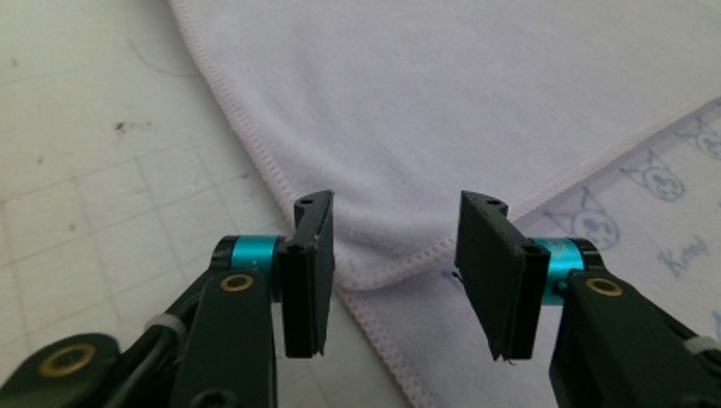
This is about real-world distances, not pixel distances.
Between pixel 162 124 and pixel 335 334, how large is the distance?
0.10 metres

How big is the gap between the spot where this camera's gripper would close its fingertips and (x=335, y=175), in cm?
2.9

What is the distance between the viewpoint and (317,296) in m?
0.07

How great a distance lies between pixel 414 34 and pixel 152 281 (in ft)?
0.56

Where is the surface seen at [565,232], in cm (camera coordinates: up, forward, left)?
(-1.1, 14.0, -7.9)

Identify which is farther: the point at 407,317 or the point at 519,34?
the point at 519,34

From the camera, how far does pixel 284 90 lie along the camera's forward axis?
0.525ft

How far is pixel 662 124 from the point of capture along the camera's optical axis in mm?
198

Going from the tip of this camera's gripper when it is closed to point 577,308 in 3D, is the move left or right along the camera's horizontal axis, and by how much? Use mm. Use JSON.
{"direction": "right", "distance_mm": 28}

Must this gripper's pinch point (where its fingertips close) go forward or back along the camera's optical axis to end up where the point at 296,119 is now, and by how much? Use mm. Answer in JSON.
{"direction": "forward", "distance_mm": 39}

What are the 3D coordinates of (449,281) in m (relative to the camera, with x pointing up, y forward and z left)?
(-0.026, 0.120, -0.029)

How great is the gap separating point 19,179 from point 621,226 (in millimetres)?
223

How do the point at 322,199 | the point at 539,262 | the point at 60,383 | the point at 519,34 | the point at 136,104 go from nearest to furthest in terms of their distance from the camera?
1. the point at 60,383
2. the point at 539,262
3. the point at 322,199
4. the point at 136,104
5. the point at 519,34

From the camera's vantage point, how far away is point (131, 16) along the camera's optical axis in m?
0.17

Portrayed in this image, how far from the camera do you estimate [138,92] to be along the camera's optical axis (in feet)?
0.49

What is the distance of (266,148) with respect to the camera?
5.47 inches

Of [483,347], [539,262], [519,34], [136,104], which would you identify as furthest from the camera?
[519,34]

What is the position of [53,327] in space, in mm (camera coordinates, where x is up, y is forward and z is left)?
(-33, 98, 82)

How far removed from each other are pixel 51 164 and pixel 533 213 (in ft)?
0.57

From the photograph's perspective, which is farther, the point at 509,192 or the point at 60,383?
the point at 509,192

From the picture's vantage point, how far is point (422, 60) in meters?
0.19

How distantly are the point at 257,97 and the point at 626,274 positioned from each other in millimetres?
159

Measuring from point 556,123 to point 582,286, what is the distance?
0.14m

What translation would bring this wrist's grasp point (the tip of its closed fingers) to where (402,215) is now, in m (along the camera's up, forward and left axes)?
(0.003, 0.009, -0.003)

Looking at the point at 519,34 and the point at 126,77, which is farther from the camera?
the point at 519,34

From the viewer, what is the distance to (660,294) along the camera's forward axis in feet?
0.44

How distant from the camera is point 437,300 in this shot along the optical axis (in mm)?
119
